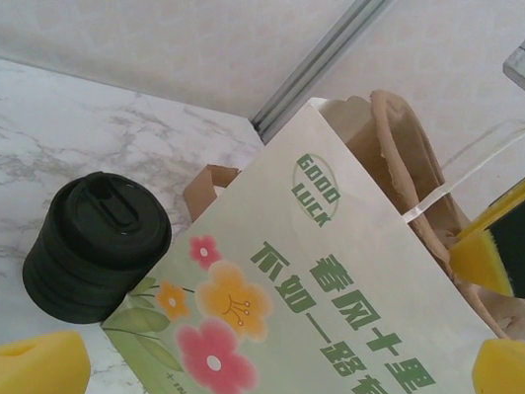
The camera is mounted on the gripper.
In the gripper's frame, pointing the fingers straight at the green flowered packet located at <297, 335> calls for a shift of 0.01 meters right and 0.09 meters down.
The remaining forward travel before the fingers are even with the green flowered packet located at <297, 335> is 0.10 meters.
